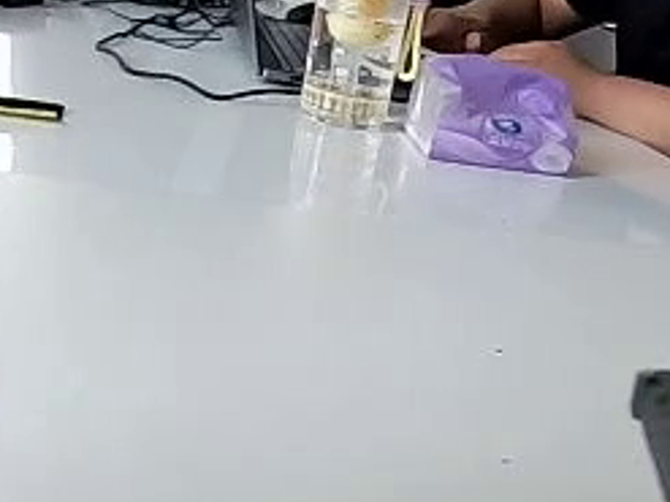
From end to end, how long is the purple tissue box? It measures roughly 13.1 cm.
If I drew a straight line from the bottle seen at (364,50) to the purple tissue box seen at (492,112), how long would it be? About 11.3 cm.
